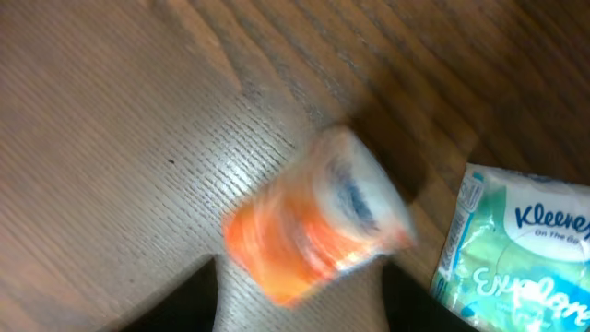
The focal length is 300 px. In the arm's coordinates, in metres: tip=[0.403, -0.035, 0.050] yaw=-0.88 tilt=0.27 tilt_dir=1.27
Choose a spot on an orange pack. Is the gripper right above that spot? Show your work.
Orange pack: pixel (324, 219)
Spot straight below the gripper: (301, 247)
Error right in the image ~ 0.009 m
Error up in the image ~ 0.012 m
Image right, in the arm's axes = (cos(yaw), sin(yaw)) = (cos(-0.88), sin(-0.88)) = (0.637, -0.771)
Image up, in the arm's axes = (-sin(yaw), cos(yaw)) = (0.771, 0.637)
Move = error right * image right + error up * image up = 0.009 * (0.637, -0.771) + 0.012 * (0.771, 0.637) = (0.015, 0.001) m
Goal = tip + move = (0.403, -0.035) + (0.015, 0.001) = (0.418, -0.034) m
Length of the move = sqrt(0.015**2 + 0.001**2) = 0.015 m
Lined up (within 0.02 m)? 0.015 < 0.02, so yes
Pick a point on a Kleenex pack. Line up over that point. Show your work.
Kleenex pack: pixel (511, 281)
Spot straight below the gripper: (301, 247)
Error right in the image ~ 0.080 m
Error up in the image ~ -0.014 m
Image right, in the arm's axes = (cos(yaw), sin(yaw)) = (cos(-0.88), sin(-0.88)) = (0.637, -0.771)
Image up, in the arm's axes = (-sin(yaw), cos(yaw)) = (0.771, 0.637)
Move = error right * image right + error up * image up = 0.080 * (0.637, -0.771) + (-0.014) * (0.771, 0.637) = (0.040, -0.071) m
Goal = tip + move = (0.403, -0.035) + (0.040, -0.071) = (0.443, -0.106) m
Length of the move = sqrt(0.040**2 + (-0.071)**2) = 0.081 m
Lined up before moving (within 0.02 m)? 0.081 >= 0.02, so no
